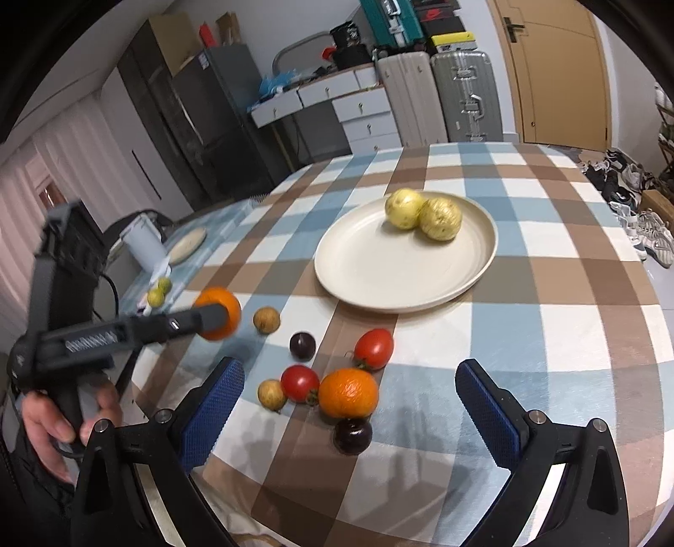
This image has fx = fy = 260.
What's the range from the camera to the surface at [158, 181]?
(A) 8257 mm (B) 4318 mm (C) 2259 mm (D) 1181 mm
Answer: C
Q: distance between the desk at [548, 295] and the cream round plate at [379, 274]?
(A) 322 mm (B) 174 mm
Answer: B
Tell me how far into the scene the surface at [237, 423] sits, measured from the camera.
(A) 199 mm (B) 118 mm
Answer: A
Can you estimate how far the surface at [415, 115] is from the surface at [158, 181]?
(A) 5460 mm (B) 2871 mm (C) 10384 mm (D) 1509 mm
Answer: B
Find the distance between the surface at [341, 498] and the surface at [153, 164].
(A) 3367 mm (B) 5149 mm (C) 7873 mm
Answer: A
the depth at the cream round plate at [379, 274]?
(A) 575 mm (B) 270 mm (C) 394 mm
Answer: B
So which is further, the desk at [548, 295] or the surface at [422, 93]?
(A) the desk at [548, 295] (B) the surface at [422, 93]
Answer: B
